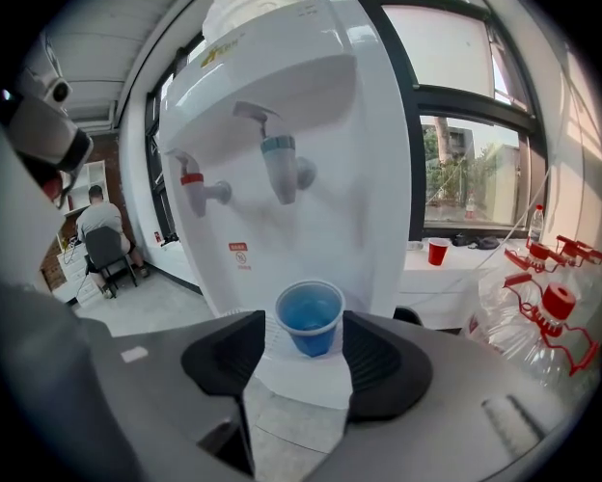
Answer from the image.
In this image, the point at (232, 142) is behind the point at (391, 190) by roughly 44 mm.
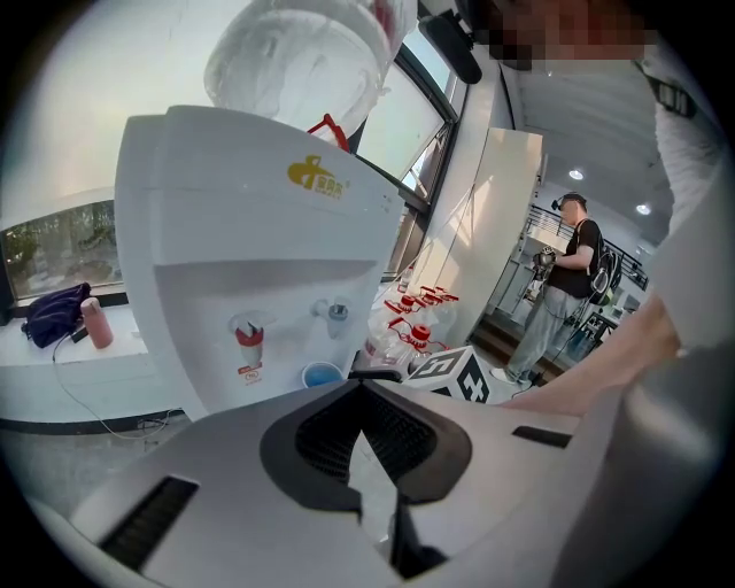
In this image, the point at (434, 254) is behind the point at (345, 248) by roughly 1144 mm.
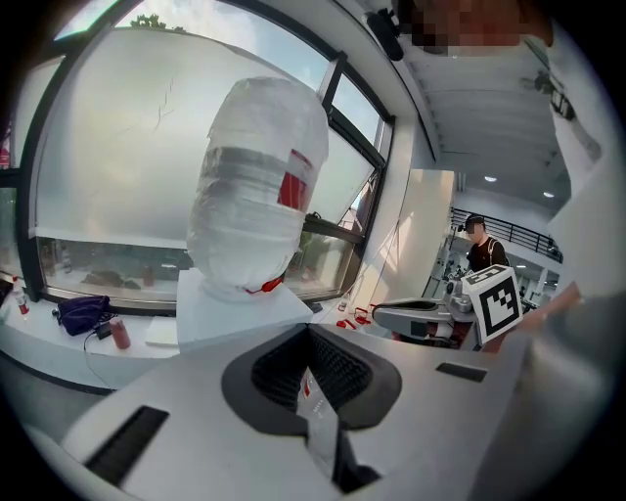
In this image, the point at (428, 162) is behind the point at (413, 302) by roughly 1438 mm.
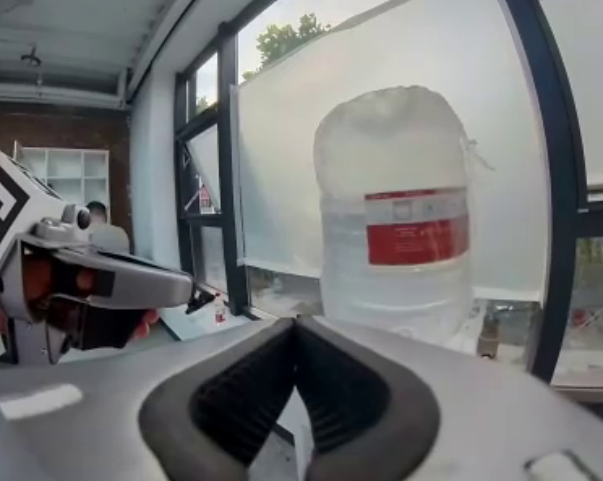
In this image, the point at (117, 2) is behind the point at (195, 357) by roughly 975 mm.
